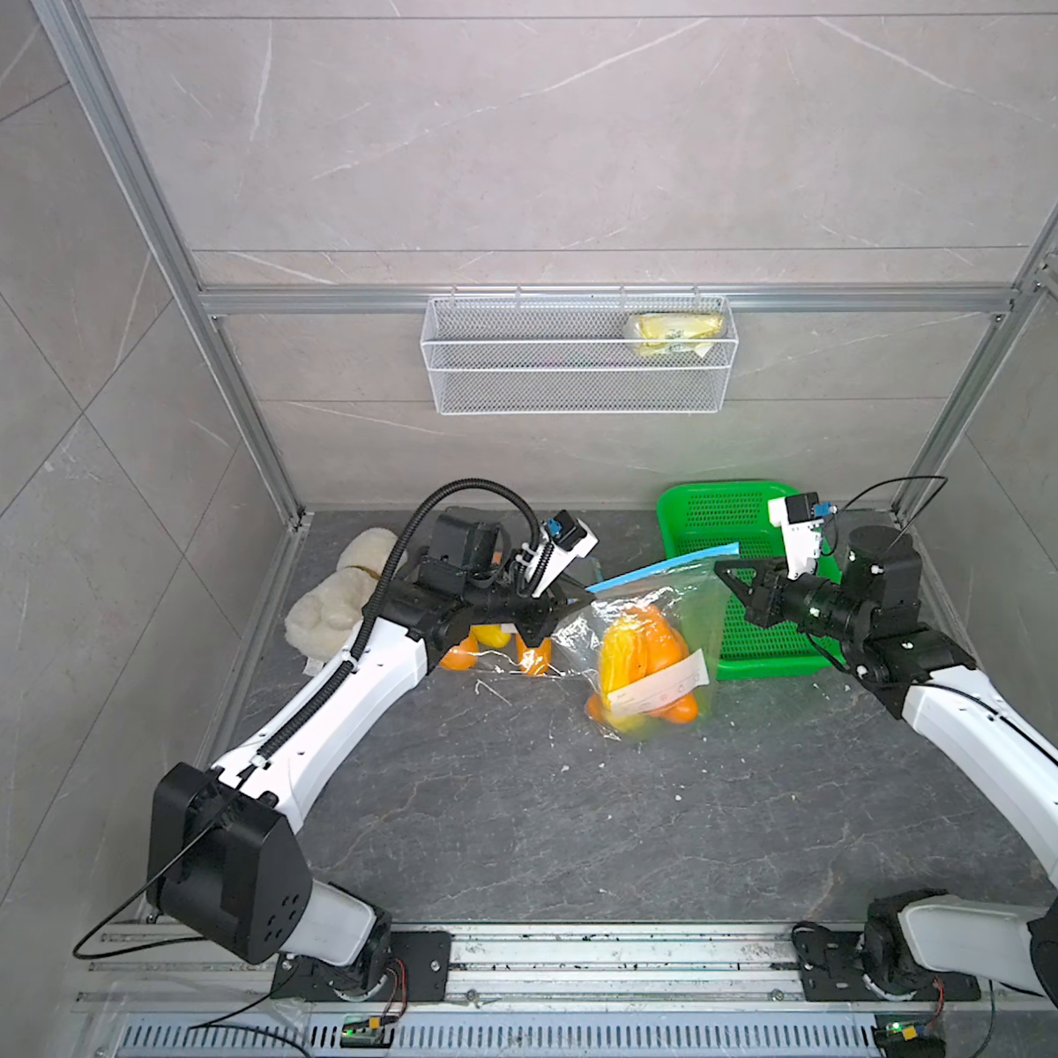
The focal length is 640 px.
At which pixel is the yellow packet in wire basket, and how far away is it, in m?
(660, 334), 0.864 m
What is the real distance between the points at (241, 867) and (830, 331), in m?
1.017
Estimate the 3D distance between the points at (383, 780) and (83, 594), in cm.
43.7
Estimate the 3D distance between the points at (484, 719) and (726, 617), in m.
0.392
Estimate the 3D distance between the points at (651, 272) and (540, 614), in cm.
54.9
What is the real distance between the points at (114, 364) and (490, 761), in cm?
70.6
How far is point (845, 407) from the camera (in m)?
1.105
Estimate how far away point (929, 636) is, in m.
0.605
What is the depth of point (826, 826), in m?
0.859
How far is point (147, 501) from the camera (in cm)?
85.5
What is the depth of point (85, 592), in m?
0.759
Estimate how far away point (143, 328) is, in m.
0.852
